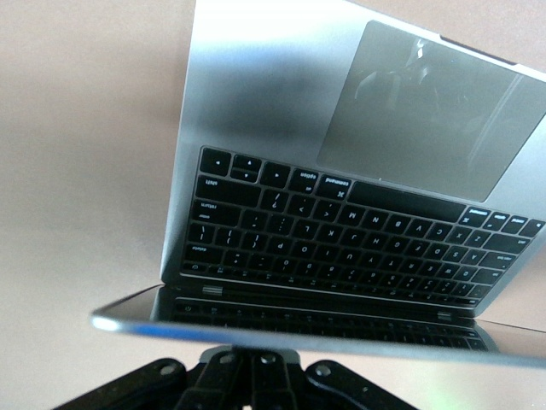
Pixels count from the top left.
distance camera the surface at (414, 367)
0.371m

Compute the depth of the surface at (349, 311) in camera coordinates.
0.276m

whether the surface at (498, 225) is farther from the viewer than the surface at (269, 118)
yes

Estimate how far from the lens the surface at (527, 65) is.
0.193m

